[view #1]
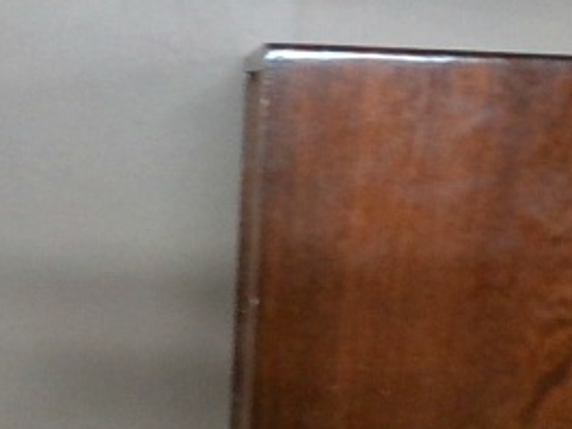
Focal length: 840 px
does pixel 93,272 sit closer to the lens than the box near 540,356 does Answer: No
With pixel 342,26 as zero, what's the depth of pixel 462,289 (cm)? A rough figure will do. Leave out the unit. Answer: -18
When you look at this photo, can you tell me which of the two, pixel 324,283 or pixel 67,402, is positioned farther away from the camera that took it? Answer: pixel 67,402
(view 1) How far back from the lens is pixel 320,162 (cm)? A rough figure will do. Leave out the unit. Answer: 37
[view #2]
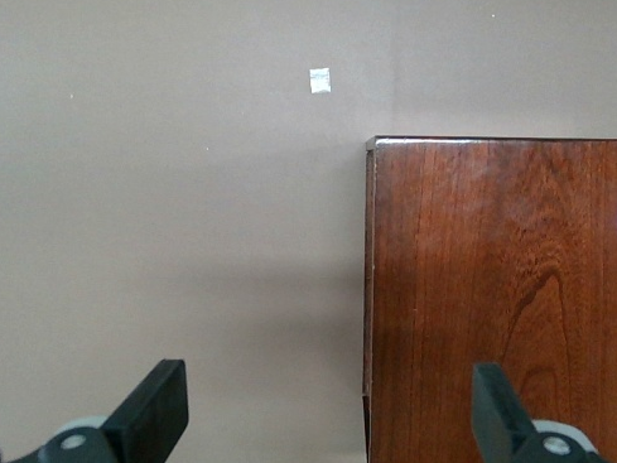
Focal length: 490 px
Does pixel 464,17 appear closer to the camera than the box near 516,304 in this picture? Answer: No
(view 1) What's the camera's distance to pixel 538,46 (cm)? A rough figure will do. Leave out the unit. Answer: 58
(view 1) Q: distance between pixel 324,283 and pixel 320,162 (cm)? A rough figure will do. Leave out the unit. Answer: 5
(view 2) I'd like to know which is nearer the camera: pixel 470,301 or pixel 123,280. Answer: pixel 470,301
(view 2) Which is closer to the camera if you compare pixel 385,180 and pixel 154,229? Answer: pixel 385,180
